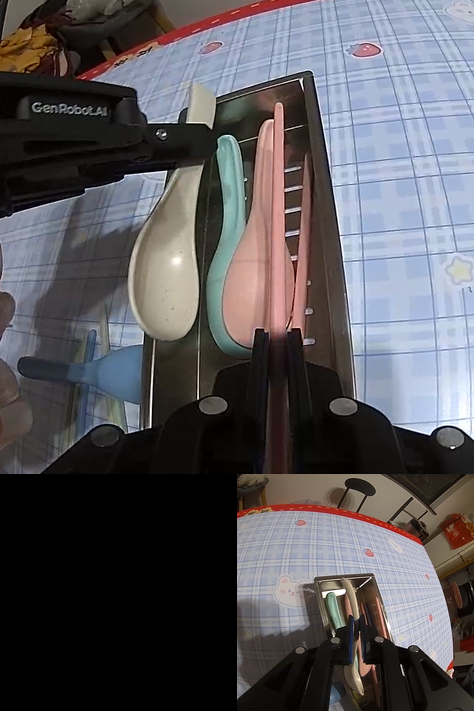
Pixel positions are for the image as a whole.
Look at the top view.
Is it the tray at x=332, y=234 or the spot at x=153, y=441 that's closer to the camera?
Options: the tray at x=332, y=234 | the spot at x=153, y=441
the spot at x=153, y=441
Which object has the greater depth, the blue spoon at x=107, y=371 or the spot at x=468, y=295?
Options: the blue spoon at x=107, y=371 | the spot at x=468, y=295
the blue spoon at x=107, y=371
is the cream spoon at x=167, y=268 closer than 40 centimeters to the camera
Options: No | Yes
Yes
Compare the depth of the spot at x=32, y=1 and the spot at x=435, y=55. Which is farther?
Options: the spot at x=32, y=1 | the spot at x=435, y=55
the spot at x=32, y=1
